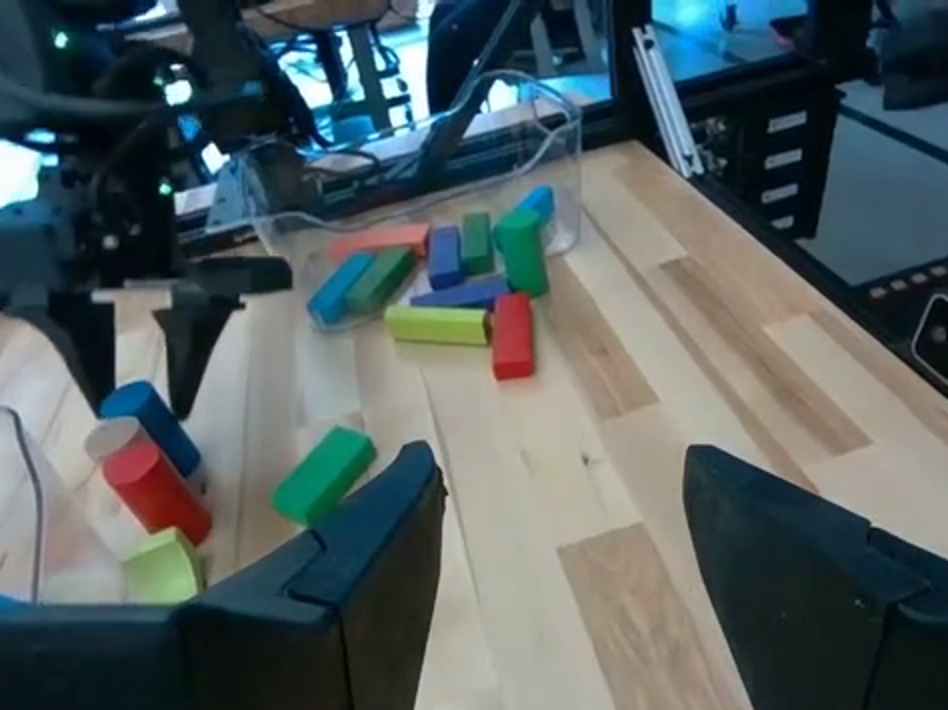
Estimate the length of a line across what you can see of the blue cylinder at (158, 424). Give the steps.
Physical size ≈ 6.2 cm
Edge pixels: (114, 392), (198, 453)
Size in pixels = √((198 - 114)² + (453 - 392)²) = 104 px
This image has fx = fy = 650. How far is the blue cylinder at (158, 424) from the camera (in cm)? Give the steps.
Distance from the camera = focal length · physical size / size in pixels = 650 · 6.2 / 104 = 38.8 cm
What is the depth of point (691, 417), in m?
0.373
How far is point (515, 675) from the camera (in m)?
0.278
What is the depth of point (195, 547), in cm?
36.0
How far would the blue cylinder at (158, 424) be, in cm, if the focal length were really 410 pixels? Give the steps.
Distance from the camera = focal length · physical size / size in pixels = 410 · 6.2 / 104 = 24.4 cm
